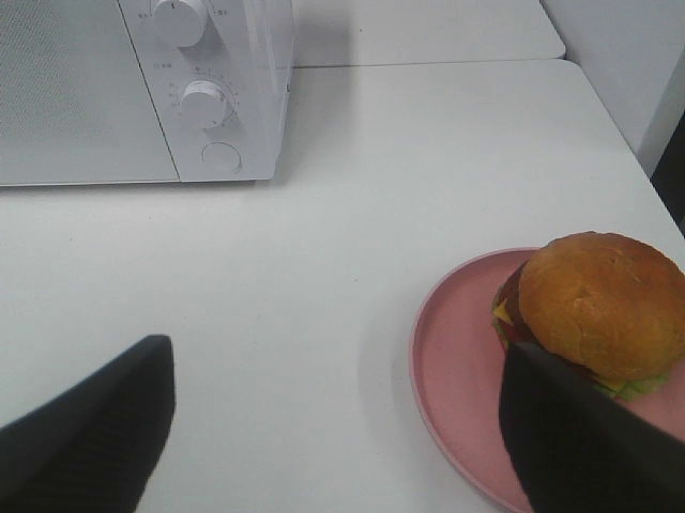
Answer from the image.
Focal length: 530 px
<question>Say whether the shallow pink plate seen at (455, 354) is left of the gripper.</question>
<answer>no</answer>
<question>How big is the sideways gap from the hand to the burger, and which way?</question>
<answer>right by 151 millimetres</answer>
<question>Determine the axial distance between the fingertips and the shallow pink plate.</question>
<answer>230 millimetres</answer>
